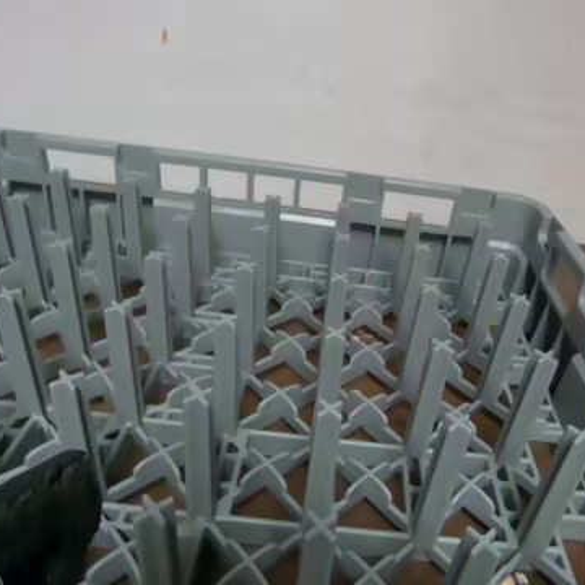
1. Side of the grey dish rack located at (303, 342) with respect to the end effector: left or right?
Left
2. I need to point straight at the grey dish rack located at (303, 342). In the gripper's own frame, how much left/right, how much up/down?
Left: 1.2 inches; down: 4.9 inches
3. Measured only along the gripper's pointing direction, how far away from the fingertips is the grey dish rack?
9.9 inches
